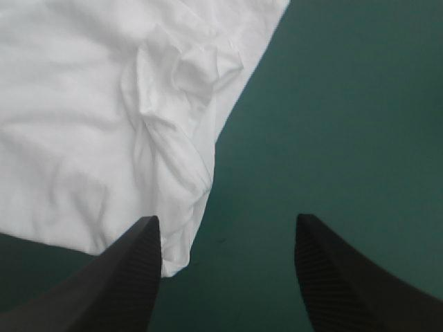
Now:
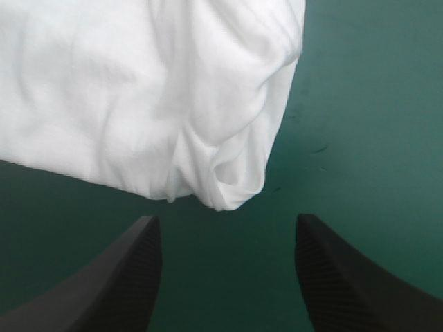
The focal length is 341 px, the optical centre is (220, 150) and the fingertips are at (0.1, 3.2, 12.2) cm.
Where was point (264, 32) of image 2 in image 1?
[193, 181]
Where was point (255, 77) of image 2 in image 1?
[188, 203]
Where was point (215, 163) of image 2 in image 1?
[164, 248]
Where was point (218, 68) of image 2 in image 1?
[169, 197]
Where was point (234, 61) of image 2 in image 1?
[177, 195]
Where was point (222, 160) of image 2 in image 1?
[168, 245]
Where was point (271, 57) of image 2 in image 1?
[196, 193]
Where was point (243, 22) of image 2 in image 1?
[183, 176]
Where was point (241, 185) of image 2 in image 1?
[175, 261]
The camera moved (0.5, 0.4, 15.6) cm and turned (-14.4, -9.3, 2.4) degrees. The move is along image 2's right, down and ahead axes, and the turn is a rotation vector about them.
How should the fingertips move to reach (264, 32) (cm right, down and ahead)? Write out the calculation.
In image 1: (193, 181)
Lens distortion: small
Corrected for the turn = (193, 181) rotated by (14.4, 9.3, -2.4) degrees = (248, 95)
Disparity in y = 95 - 32 = 63 px
Pixels from centre = 95 - 150 = -55 px
Depth = (focal length * move down - pixels from centre * move ahead) / disparity = (341 * 0.4 - (-55) * 15.6) / 63 = (136.4 - (-858)) / 63 = 994.4 / 63 = 15.8 cm
Right of the camera = (x - centre x) * depth / focal length = (264 - 220) * 15.8 / 341 = 2.0 cm
Down from the camera = (y - centre y) * depth / focal length = (32 - 150) * 15.8 / 341 = -5.5 cm
From the fingertips = (right, down, depth) - fingertips = (2.0, -5.5, 15.8) - (0.1, 3.2, 12.2) = (1.9, -8.7, 3.6) cm
Would the fingertips close on that exact spot? no
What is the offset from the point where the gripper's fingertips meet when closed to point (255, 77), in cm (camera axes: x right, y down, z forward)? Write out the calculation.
In image 1: (188, 203)
Lens distortion: small
Corrected for the turn = (188, 203) rotated by (14.4, 9.3, -2.4) degrees = (244, 117)
Disparity in y = 117 - 77 = 40 px
Pixels from centre = 117 - 150 = -33 px
Depth = (focal length * move down - pixels from centre * move ahead) / disparity = (341 * 0.4 - (-33) * 15.6) / 40 = (136.4 - (-514.8)) / 40 = 651.2 / 40 = 16.3 cm
Right of the camera = (x - centre x) * depth / focal length = (255 - 220) * 16.3 / 341 = 1.7 cm
Down from the camera = (y - centre y) * depth / focal length = (77 - 150) * 16.3 / 341 = -3.5 cm
From the fingertips = (right, down, depth) - fingertips = (1.7, -3.5, 16.3) - (0.1, 3.2, 12.2) = (1.6, -6.7, 4.1) cm
Would the fingertips close on that exact spot? no
